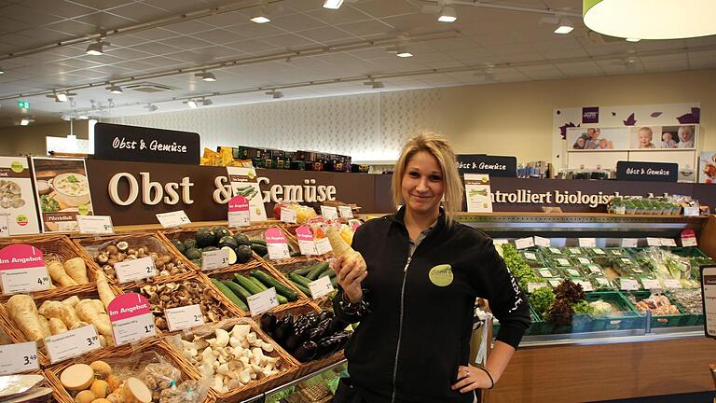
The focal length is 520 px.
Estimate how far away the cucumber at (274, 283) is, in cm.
281.2
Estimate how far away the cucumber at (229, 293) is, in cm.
257.4
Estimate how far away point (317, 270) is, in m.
3.121
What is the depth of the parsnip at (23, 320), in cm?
181.5
